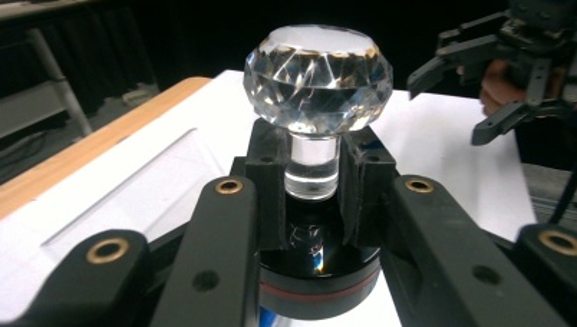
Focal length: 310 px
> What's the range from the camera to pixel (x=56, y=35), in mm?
1744
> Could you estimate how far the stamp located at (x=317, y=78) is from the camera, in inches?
3.1
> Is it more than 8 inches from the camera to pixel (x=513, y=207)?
Yes.
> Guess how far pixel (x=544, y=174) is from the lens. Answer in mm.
1318
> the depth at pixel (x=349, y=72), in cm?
7.9
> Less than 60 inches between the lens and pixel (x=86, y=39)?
No.
